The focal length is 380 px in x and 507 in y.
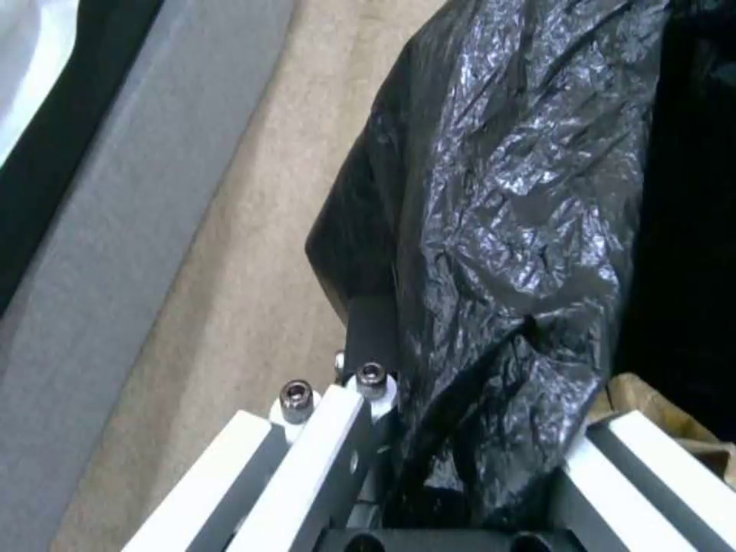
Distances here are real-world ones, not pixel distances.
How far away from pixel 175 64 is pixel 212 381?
280mm

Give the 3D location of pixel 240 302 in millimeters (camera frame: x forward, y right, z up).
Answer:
(490, -170, -23)

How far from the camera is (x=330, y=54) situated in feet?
2.088

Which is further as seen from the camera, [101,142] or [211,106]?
[211,106]

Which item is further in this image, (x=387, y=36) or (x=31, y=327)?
(x=387, y=36)

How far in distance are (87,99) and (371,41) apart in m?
0.439

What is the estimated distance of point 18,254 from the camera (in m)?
0.298

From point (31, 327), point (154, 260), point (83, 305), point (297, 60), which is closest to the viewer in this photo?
point (31, 327)

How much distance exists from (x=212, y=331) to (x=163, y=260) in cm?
9.2

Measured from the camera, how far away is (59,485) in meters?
0.402

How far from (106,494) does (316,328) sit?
10.78 inches

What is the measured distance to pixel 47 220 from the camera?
1.043 feet

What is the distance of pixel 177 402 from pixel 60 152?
0.781 ft

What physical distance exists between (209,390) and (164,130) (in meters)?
0.233

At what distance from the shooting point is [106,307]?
0.403 metres

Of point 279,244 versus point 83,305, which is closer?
point 83,305

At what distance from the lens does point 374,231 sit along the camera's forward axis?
0.123 m

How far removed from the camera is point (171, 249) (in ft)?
1.590

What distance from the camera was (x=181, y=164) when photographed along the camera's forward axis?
1.522 feet

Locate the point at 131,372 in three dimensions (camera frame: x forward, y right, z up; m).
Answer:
(0.469, -0.301, -0.088)

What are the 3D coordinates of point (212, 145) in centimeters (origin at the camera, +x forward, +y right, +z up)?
(51.7, -21.8, 13.8)

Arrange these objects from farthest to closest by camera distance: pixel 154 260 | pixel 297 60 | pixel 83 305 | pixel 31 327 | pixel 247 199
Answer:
1. pixel 297 60
2. pixel 247 199
3. pixel 154 260
4. pixel 83 305
5. pixel 31 327

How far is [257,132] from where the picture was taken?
0.589m
